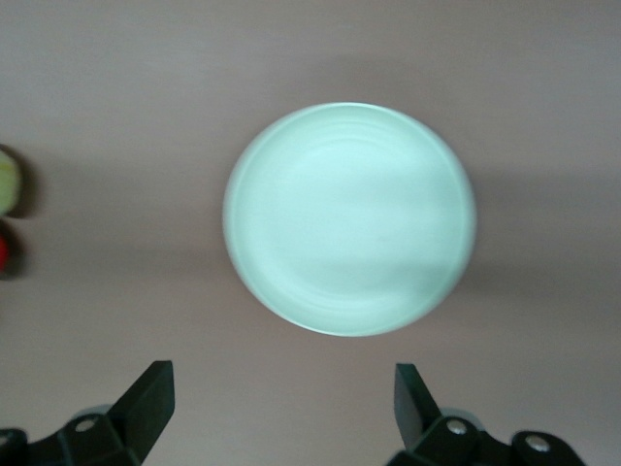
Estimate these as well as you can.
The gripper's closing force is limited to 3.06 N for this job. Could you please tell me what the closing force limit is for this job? 3.06 N
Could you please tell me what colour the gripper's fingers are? Black
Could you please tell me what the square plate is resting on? The plate is actually round, and it is resting on a plain greyish surface.
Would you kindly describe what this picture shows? A round, pale mint-green plate lies on a plain greyish surface, with two black gripper fingers at the bottom and a yellow-green object and a red object partly visible at the left edge.
I want to know how far the green plate seen at (349,218) is from the camera. Reply in plain English. From the viewpoint of this photo, the green plate seen at (349,218) is 36.7 cm away.
